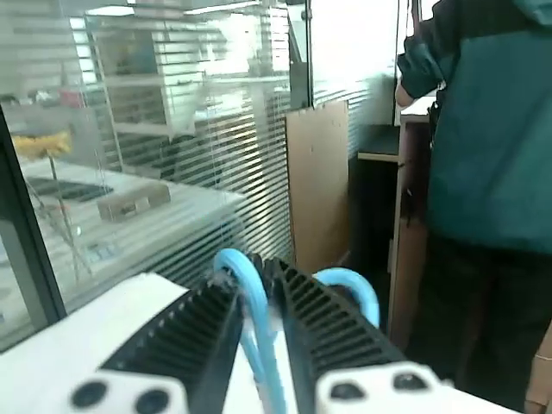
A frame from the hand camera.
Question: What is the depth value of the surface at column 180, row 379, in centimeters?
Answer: 8.1 cm

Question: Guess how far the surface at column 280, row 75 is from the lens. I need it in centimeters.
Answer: 124.3 cm

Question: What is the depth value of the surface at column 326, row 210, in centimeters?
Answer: 160.8 cm

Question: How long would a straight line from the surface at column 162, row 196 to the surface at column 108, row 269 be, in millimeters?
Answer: 205 mm

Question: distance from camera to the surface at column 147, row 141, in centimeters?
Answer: 87.9 cm

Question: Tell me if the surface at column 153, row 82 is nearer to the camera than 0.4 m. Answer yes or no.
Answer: no

